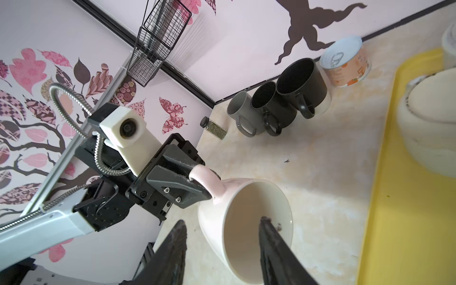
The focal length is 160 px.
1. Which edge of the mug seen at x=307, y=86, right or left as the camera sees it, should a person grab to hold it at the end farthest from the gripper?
right
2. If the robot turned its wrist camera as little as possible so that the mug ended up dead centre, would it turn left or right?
right
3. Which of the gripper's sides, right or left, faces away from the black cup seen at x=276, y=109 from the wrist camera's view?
left
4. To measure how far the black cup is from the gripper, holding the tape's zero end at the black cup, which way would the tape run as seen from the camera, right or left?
left
